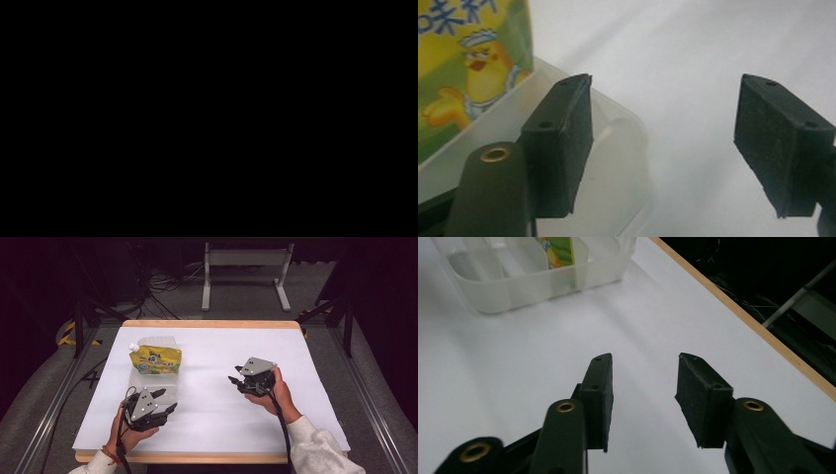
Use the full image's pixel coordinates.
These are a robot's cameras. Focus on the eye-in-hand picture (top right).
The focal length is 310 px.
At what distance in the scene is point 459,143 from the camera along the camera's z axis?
0.579 ft

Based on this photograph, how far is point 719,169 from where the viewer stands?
189 millimetres

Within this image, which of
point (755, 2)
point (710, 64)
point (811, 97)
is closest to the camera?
point (811, 97)

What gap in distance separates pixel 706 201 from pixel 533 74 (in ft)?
0.423

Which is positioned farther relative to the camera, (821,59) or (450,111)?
(821,59)

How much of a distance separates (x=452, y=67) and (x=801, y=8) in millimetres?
275

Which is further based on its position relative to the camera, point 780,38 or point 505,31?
point 780,38

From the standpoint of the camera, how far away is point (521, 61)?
187mm

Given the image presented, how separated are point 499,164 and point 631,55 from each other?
8.61 inches

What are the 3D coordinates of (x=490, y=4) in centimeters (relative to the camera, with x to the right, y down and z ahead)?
(-6.8, -5.7, 15.8)

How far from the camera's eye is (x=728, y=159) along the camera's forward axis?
192 millimetres

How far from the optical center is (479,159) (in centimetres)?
7.5

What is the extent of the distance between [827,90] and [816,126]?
6.32 inches

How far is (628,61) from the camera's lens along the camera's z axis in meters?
0.273

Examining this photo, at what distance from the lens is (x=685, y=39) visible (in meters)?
0.275

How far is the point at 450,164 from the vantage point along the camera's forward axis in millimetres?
177

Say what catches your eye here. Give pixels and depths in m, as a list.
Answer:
- pouch [424,51]: 0.147 m
- bin [619,152]: 0.214 m

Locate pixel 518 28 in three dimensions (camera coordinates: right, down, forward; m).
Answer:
(-0.061, -0.051, 0.178)
